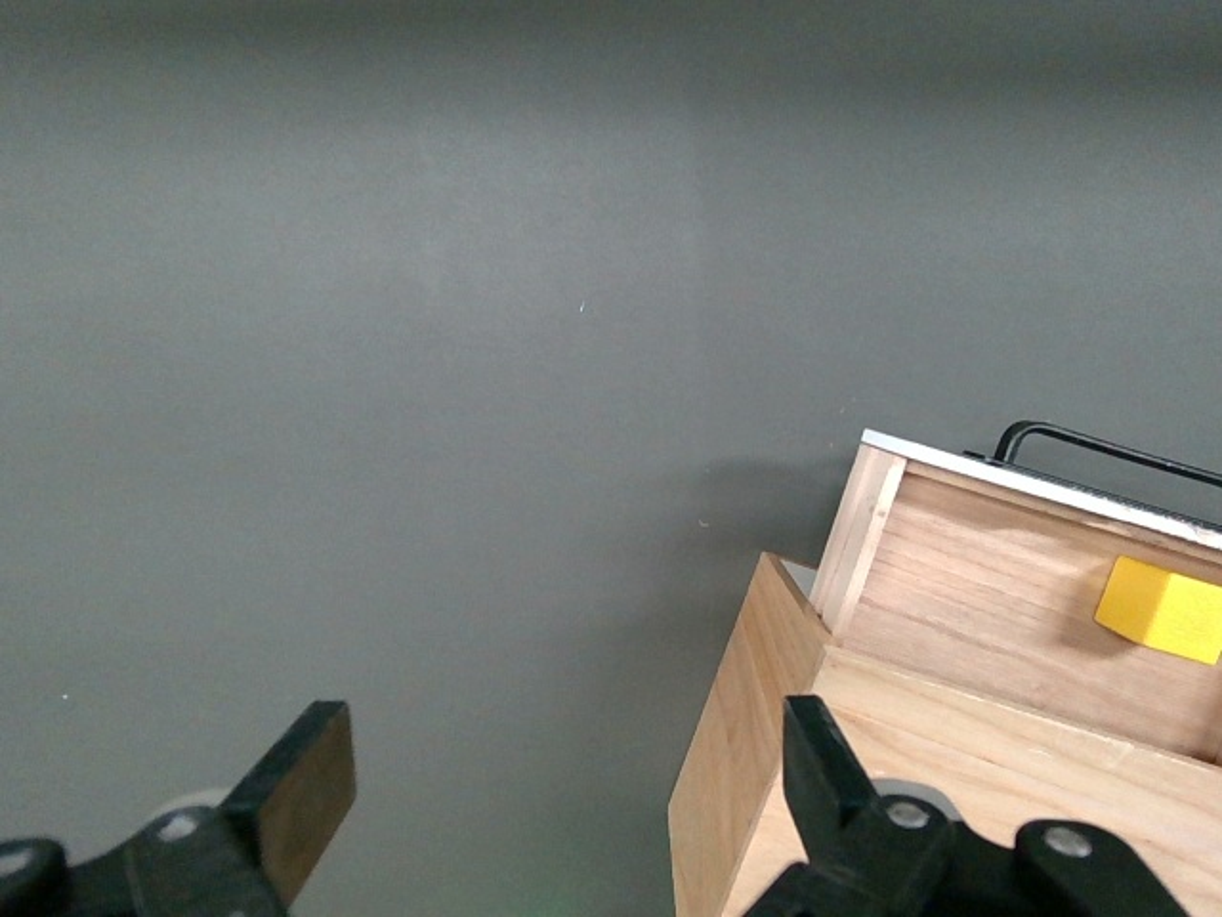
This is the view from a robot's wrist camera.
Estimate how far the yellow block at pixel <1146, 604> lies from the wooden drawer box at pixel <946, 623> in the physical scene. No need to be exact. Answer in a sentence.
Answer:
Going straight from the wooden drawer box at pixel <946, 623> to the yellow block at pixel <1146, 604> covers 0.12 m.
